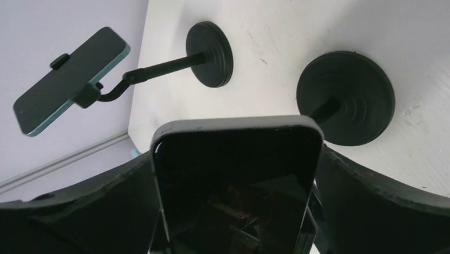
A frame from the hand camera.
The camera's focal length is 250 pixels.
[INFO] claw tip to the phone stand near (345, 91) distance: 17.3cm
